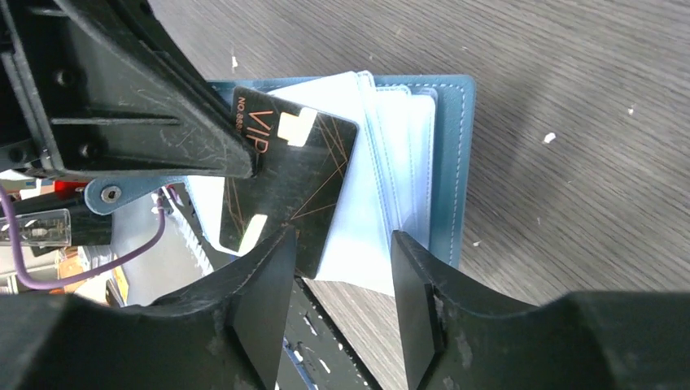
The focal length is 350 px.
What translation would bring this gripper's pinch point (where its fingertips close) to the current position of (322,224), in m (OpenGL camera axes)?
(-0.008, 0.004, -0.007)

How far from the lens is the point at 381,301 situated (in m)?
0.232

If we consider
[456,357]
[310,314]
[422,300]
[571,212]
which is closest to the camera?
[456,357]

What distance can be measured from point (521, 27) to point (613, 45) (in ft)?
0.122

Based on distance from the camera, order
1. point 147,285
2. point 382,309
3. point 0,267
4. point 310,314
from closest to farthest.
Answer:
1. point 382,309
2. point 310,314
3. point 147,285
4. point 0,267

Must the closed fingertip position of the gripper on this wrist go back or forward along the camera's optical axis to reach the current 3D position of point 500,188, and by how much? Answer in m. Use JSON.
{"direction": "forward", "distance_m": 0.021}

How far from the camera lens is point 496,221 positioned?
0.174 meters

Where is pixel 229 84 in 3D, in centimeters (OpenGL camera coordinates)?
(-5.2, 5.0, -15.5)

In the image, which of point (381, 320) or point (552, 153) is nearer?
point (552, 153)

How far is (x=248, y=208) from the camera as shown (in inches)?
6.48

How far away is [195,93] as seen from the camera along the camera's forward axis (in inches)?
5.66

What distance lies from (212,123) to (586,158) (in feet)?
0.508

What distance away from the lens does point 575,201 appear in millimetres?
150

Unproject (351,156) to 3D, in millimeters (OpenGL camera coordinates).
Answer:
(2, 16, -140)

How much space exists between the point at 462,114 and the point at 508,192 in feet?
0.206

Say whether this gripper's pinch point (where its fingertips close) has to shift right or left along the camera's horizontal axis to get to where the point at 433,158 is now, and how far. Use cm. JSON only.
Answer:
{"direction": "right", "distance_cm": 3.6}

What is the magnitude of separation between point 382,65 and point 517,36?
0.253ft

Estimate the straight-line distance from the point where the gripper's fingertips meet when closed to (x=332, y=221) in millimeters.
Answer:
9

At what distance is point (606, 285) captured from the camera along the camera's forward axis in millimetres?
145

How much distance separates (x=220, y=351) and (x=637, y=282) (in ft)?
0.514

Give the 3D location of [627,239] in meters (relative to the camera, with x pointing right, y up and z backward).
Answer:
(0.112, -0.017, -0.138)

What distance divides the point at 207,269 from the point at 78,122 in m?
0.292

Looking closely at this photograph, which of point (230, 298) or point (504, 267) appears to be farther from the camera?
point (504, 267)

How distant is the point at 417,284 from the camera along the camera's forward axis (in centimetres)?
9.2

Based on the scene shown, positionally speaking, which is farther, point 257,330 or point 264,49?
point 264,49

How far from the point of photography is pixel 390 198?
0.466ft

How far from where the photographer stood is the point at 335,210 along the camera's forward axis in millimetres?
152
